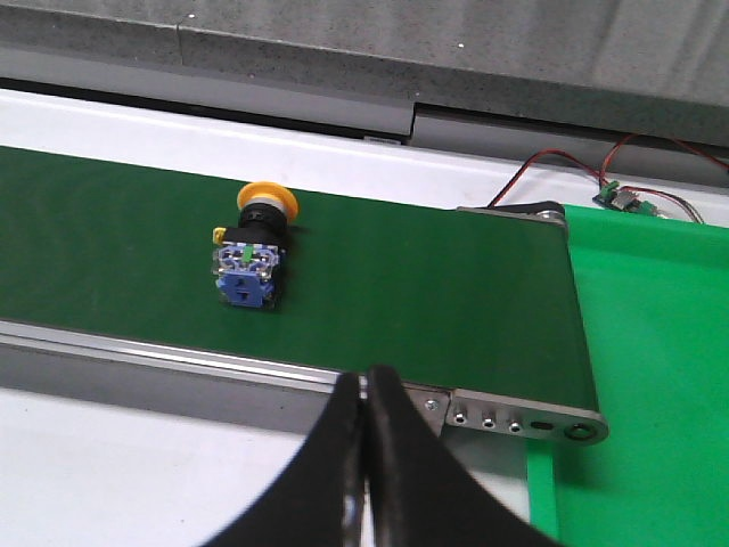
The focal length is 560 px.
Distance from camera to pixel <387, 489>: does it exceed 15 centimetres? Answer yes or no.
no

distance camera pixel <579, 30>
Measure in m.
0.582 metres

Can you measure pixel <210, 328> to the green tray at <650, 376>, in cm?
29.3 centimetres

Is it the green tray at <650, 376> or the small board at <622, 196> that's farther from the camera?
the small board

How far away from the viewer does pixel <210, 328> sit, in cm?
30.7 centimetres

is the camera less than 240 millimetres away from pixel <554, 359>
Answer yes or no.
no

